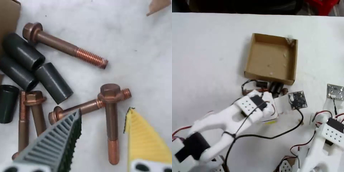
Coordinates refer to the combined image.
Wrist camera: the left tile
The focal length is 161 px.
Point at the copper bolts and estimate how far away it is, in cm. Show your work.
Location: (64, 44)
Edge pixels: (23, 28), (104, 58)
Span in pixels = √((104 − 23)² + (58 − 28)²) = 86 px
Actual span ≈ 7.7 cm
Depth = focal length × actual span / span in pixels = 161 × 7.7 / 86 = 14.4 cm
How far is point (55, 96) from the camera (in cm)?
14.9
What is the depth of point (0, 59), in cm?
15.2
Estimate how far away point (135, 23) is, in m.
0.14
